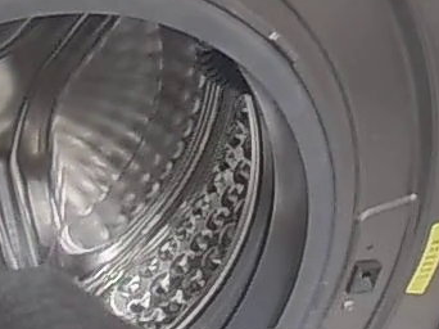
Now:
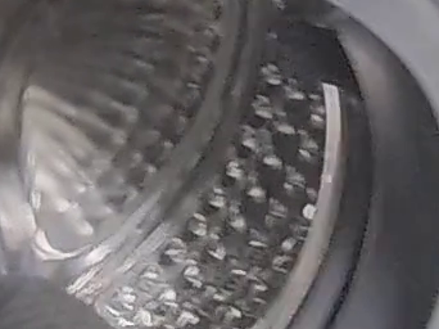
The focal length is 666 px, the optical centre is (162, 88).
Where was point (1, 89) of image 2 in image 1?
[34, 119]
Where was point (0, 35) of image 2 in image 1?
[31, 78]
